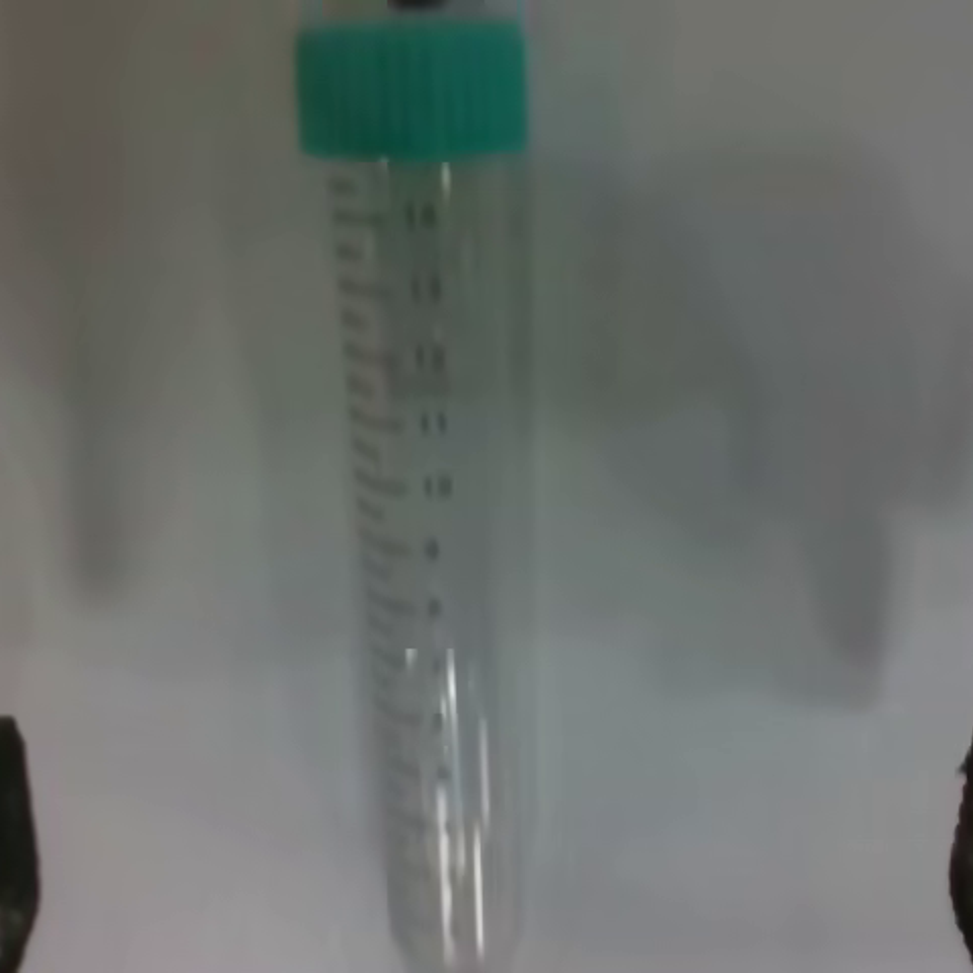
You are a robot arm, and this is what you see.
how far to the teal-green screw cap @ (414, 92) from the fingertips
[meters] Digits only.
0.071

